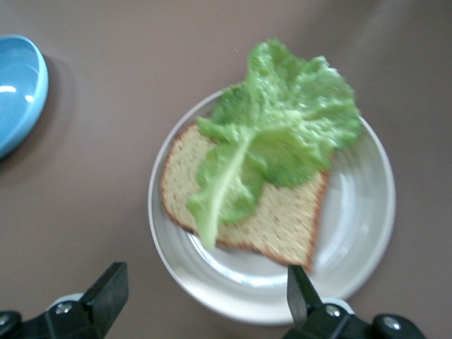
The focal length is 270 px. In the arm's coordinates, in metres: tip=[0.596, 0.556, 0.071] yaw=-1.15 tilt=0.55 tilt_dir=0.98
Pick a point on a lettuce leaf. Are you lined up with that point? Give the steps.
Lettuce leaf: pixel (278, 123)
Going straight down, the gripper lands at: (241, 269)
Offset right in the image: about 0.046 m
Offset up in the image: about 0.104 m
Image right, in the arm's axes = (cos(yaw), sin(yaw)) = (cos(-1.15), sin(-1.15)) = (0.408, -0.913)
Image up, in the arm's axes = (-sin(yaw), cos(yaw)) = (0.913, 0.408)
Move = offset right * image right + offset up * image up = 0.046 * (0.408, -0.913) + 0.104 * (0.913, 0.408) = (0.114, 0.000) m
Goal = tip + move = (0.596, 0.556) + (0.114, 0.000) = (0.710, 0.556) m
Length of the move = sqrt(0.114^2 + 0.000^2) = 0.114 m
Lined up (within 0.02 m)? 0.114 >= 0.02, so no
